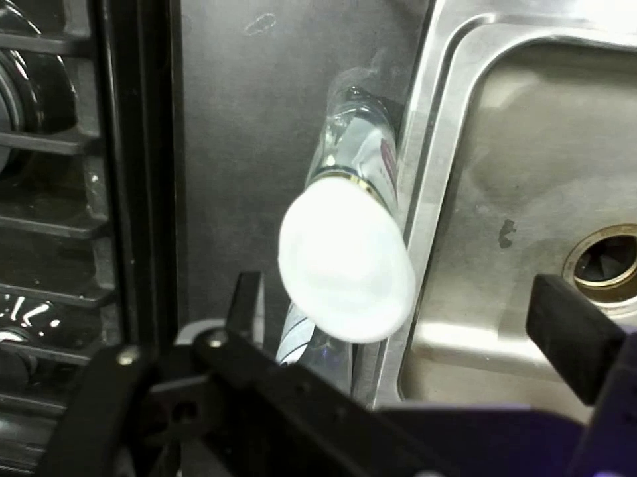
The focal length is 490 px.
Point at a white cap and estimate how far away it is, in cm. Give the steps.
Location: (344, 260)
Edges: (290, 206), (404, 321)
Span in the image = √((404 − 290)² + (321 − 206)²) = 162 px
True span ≈ 6.4 cm
Distance = focal length × true span / span in the image = 490 × 6.4 / 162 = 19.4 cm
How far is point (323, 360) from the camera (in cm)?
33.0
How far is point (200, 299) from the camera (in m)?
0.472
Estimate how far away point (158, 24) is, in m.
0.358
